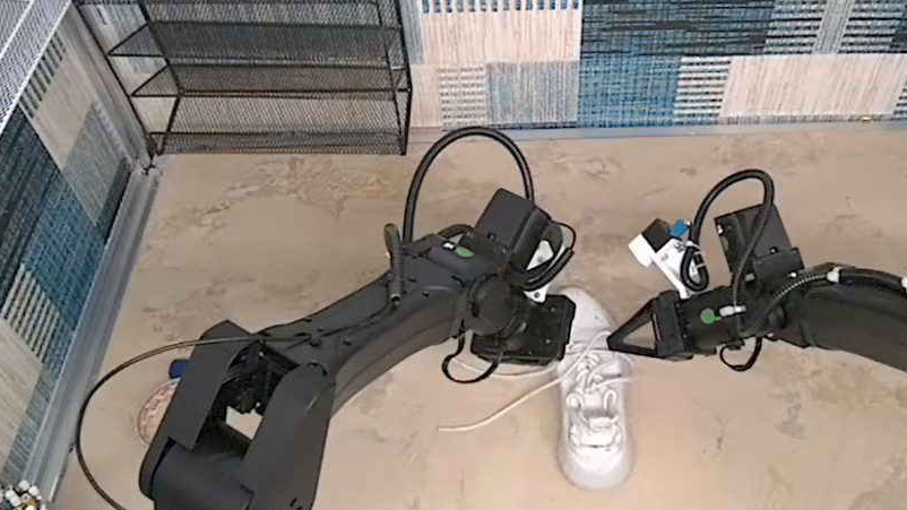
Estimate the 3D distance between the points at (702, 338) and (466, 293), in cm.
30.2
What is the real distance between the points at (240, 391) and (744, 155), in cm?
84.3
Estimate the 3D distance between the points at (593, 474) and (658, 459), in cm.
8.4
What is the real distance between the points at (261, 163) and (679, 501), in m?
0.713
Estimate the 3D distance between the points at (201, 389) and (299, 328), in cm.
7.1
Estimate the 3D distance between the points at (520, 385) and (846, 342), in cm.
40.1
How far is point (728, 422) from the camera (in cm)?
94.9
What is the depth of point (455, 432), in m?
0.944
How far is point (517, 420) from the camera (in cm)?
95.1
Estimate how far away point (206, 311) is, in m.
1.051
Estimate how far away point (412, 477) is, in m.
0.917
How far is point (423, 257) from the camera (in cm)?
68.9
